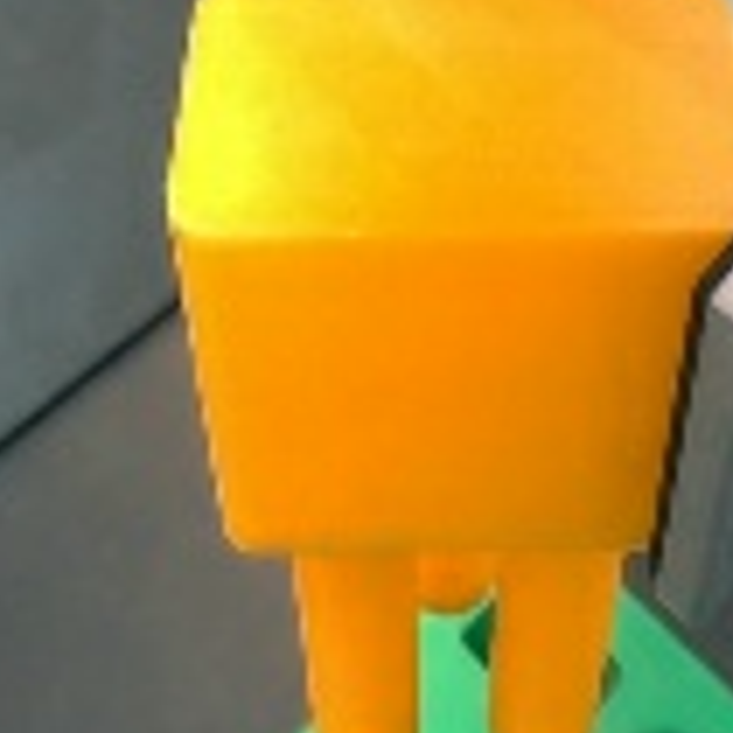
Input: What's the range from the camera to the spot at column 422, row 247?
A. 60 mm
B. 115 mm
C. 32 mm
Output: B. 115 mm
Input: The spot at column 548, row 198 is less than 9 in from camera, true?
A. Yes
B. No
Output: A. Yes
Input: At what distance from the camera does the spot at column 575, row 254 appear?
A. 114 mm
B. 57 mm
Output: A. 114 mm
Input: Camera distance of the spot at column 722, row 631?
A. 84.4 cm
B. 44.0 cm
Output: B. 44.0 cm
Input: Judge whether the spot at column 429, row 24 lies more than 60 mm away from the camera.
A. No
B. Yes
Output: B. Yes
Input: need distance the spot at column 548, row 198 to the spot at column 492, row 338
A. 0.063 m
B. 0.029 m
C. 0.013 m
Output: C. 0.013 m
